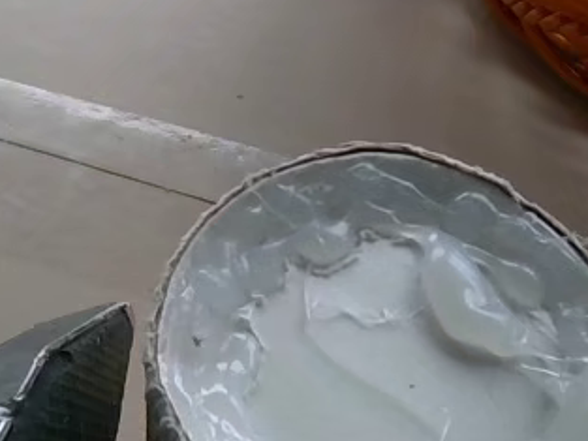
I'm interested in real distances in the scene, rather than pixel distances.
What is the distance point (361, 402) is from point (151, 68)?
154mm

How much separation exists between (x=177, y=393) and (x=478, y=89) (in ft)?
0.539

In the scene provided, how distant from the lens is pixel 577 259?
8.5cm

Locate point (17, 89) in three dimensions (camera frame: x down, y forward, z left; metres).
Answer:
(-0.035, 0.198, 0.073)

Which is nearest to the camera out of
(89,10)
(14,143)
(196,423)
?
(196,423)

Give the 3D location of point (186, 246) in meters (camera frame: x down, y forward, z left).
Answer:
(0.003, 0.081, 0.012)

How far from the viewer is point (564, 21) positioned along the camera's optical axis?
20.0 cm

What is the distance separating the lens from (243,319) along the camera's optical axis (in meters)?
0.080

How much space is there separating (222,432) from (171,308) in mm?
15

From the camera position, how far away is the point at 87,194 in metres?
0.174

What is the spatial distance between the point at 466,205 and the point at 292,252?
0.072 feet

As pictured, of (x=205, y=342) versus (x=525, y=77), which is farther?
(x=525, y=77)

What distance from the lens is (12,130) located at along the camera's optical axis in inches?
7.34

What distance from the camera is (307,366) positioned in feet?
0.254

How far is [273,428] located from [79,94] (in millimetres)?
147

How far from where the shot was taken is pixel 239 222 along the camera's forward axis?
0.276ft

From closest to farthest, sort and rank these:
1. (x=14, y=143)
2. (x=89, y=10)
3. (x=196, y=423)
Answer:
(x=196, y=423), (x=14, y=143), (x=89, y=10)

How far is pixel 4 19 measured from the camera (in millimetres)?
218

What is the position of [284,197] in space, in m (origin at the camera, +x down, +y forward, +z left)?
(-0.003, 0.087, 0.001)

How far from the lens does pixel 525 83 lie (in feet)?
0.715

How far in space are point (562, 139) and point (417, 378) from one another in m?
0.144

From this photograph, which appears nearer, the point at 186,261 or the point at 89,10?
the point at 186,261

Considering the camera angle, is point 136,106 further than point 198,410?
Yes
